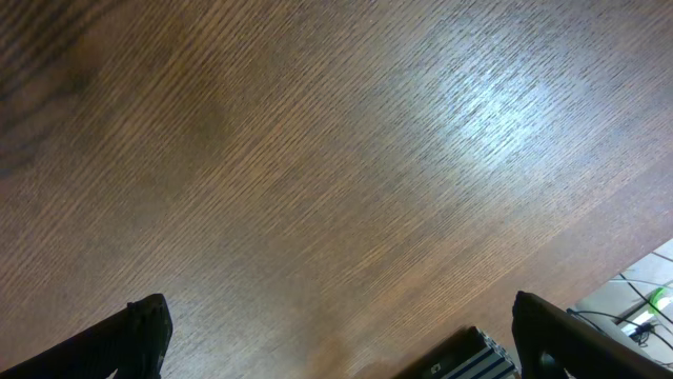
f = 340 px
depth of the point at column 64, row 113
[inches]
6.3 in or so.
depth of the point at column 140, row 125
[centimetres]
The depth is 16.7 cm.
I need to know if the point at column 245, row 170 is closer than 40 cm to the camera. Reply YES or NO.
YES
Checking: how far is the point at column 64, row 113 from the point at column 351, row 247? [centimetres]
The distance is about 17.1 cm.
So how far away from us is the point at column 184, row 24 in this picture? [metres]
Somewhere near 0.150 m.
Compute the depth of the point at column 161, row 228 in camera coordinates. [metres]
About 0.197 m from the camera.
